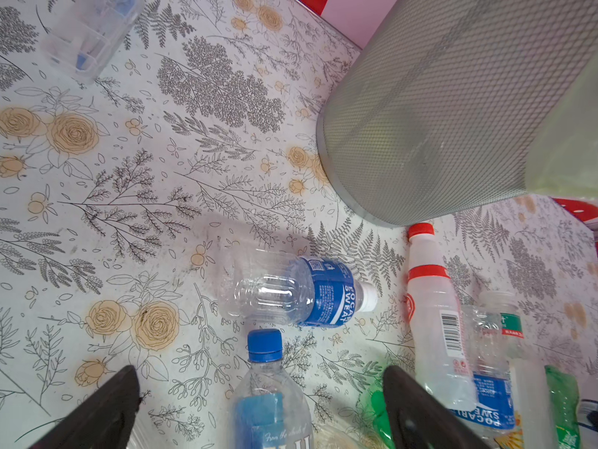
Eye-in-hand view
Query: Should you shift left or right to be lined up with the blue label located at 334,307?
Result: I'm going with right.
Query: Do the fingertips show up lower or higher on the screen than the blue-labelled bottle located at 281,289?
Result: The fingertips are lower in the image.
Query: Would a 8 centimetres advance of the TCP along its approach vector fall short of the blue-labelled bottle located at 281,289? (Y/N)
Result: Y
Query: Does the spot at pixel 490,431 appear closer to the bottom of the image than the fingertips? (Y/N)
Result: Y.
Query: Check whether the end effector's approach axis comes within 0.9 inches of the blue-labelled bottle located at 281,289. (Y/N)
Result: N
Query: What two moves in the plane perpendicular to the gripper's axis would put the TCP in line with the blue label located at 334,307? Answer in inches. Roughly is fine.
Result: Go 3 inches right and 3 inches down.
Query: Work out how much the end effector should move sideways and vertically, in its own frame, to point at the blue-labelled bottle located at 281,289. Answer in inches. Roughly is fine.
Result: Move 1 inch right and 2 inches down.
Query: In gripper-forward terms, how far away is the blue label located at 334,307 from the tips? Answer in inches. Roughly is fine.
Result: Approx. 4 inches.
